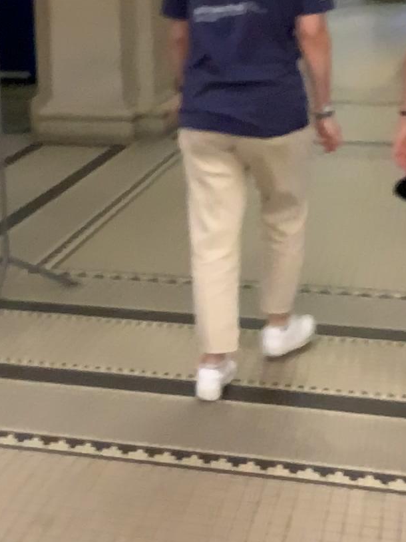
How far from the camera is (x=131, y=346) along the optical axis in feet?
12.5

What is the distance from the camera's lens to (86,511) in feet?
9.14

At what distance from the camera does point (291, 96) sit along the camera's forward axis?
3.12 m

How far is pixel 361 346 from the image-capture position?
3832mm

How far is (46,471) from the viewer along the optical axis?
9.80 ft

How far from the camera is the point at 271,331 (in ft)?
12.0

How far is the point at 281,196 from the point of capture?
11.1 ft

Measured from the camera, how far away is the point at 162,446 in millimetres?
3123
